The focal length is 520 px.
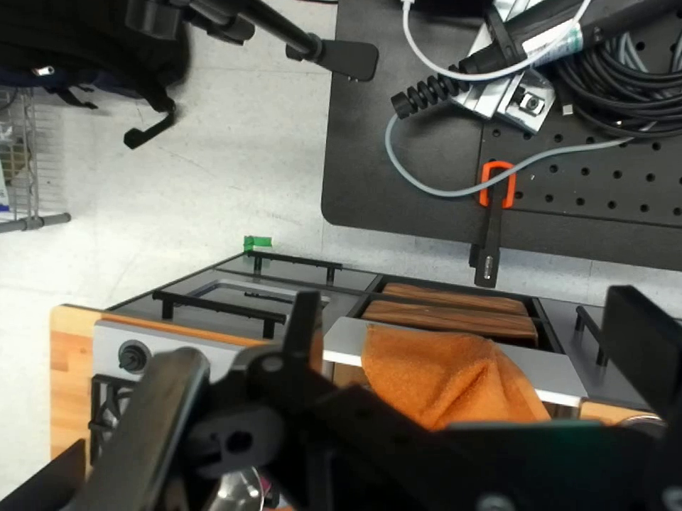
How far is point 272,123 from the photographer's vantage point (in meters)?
1.22

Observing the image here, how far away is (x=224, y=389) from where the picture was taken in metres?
0.11

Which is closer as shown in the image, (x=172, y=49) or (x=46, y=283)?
(x=172, y=49)

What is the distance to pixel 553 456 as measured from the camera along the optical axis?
0.09m

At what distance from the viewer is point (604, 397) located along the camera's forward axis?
24.85 inches

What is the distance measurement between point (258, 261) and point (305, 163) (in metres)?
0.25

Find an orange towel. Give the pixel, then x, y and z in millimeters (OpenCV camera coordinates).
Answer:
[444,369], at (138, 152, 682)

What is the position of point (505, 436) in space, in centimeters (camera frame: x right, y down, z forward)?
(2.9, 3.2, 9.0)

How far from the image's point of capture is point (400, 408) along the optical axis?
0.69m

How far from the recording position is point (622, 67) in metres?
0.40

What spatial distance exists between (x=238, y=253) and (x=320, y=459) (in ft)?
4.08

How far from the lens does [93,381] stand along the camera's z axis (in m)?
0.82

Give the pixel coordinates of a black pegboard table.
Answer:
[666,191]

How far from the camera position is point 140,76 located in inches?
44.62

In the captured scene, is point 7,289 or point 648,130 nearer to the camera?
point 648,130

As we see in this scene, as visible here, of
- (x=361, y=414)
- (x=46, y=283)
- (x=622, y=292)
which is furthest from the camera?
(x=46, y=283)

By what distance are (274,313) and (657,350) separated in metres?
0.74

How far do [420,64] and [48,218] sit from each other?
117.4 cm

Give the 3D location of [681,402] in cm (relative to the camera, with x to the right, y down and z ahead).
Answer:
(6.0, 2.6, 8.7)
